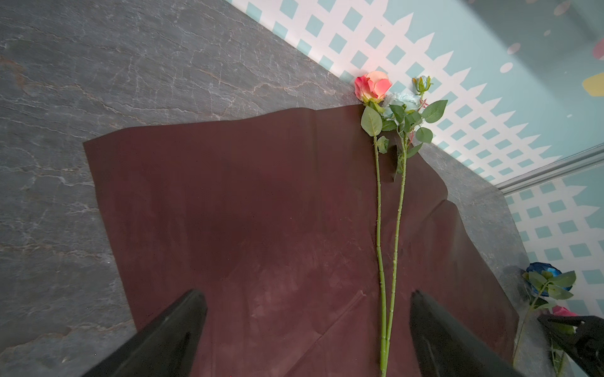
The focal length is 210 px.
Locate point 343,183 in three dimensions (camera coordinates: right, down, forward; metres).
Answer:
(0.061, 0.002, 0.345)

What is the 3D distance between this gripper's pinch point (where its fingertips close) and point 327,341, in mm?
181

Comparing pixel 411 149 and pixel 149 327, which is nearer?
pixel 149 327

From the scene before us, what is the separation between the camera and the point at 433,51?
45.0cm

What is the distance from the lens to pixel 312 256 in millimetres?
266

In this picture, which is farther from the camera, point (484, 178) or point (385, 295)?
point (484, 178)

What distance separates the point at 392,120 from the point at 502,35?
25.3cm

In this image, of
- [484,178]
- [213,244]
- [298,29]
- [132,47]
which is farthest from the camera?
[484,178]

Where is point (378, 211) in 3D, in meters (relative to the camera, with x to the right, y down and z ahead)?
(0.122, 0.046, 0.356)

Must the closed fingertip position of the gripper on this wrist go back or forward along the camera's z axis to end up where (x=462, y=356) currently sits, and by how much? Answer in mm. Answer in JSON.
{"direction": "back", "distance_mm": 31}

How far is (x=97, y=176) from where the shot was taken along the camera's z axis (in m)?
0.194

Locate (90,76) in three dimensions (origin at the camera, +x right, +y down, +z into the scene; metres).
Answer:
(-0.233, -0.106, 0.227)

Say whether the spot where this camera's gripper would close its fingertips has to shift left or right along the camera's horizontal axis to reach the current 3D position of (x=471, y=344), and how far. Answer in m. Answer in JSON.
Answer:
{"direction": "right", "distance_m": 0.051}

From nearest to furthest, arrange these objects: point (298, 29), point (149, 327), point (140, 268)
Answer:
point (149, 327) < point (140, 268) < point (298, 29)

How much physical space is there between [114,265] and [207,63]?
268 millimetres

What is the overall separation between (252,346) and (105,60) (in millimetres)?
332

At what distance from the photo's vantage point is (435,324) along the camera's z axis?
0.076 metres

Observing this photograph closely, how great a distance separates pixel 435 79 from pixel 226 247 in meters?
0.554

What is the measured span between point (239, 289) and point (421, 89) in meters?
0.536

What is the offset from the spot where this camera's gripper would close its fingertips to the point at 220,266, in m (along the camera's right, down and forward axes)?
(-0.086, 0.029, 0.118)

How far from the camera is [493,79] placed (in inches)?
18.69

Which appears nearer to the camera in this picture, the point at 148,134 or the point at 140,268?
the point at 140,268

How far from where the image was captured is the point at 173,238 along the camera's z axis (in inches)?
7.98

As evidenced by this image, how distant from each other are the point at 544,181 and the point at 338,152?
0.730 m

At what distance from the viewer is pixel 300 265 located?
0.253 metres

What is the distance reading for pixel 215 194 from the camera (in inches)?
9.39

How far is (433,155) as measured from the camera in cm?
55.4
